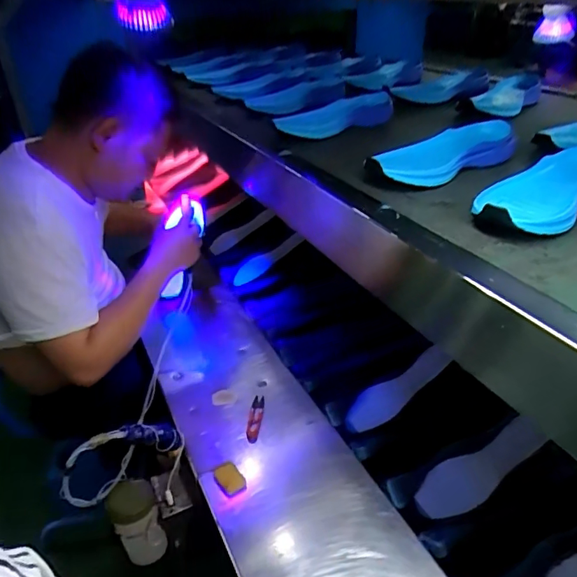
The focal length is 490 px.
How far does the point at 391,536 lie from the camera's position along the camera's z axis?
682 mm

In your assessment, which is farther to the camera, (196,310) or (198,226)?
(196,310)

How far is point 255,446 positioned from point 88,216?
592mm

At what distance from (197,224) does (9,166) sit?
361 millimetres

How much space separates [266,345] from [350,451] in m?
0.320

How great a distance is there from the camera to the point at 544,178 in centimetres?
60.3

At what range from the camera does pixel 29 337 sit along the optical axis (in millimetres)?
857

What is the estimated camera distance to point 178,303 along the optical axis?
3.888 feet

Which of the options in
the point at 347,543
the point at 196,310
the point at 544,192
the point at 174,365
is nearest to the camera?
the point at 544,192

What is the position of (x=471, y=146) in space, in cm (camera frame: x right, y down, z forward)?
(25.8, -20.0, 69.0)

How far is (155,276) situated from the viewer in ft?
3.222

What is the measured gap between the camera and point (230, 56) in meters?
1.525

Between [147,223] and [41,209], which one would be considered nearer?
[41,209]

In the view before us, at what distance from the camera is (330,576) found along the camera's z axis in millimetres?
641

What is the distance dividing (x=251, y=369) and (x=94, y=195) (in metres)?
0.483

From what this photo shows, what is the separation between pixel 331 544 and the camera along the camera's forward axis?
0.682 metres

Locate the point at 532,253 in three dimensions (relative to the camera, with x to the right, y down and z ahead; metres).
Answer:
(0.244, -0.035, 0.489)

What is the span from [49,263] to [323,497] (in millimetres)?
599

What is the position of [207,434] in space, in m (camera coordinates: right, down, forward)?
(-0.141, 0.253, 0.848)

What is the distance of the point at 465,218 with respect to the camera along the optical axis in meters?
0.565

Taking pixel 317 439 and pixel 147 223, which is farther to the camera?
pixel 147 223

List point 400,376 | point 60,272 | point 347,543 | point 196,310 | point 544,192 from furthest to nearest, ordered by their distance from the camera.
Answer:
point 196,310 > point 400,376 > point 60,272 > point 347,543 > point 544,192

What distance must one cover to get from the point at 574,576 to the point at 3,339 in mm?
999
